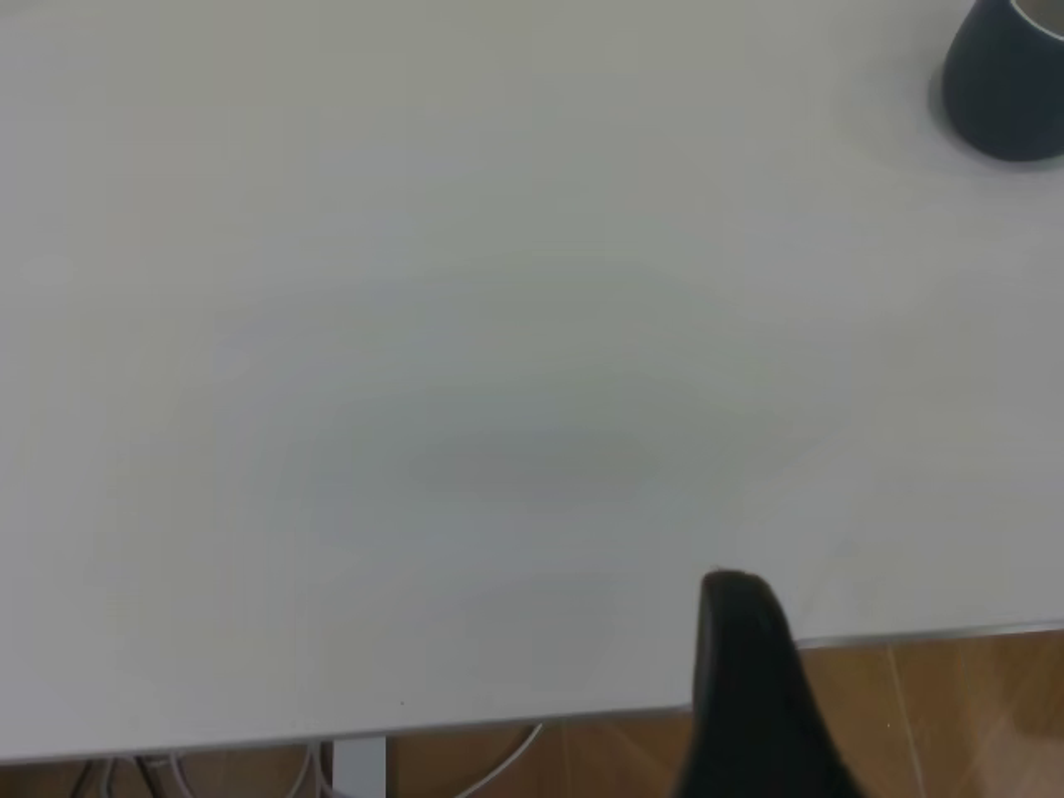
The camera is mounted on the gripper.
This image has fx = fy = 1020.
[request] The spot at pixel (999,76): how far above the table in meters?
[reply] Around 0.050 metres.
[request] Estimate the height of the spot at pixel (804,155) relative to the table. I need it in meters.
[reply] Around 0.000 metres.
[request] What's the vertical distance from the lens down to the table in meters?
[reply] Around 0.453 metres.
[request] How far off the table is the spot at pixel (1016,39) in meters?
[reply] Around 0.074 metres.
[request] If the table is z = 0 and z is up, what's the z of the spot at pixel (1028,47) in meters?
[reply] Around 0.074 metres.
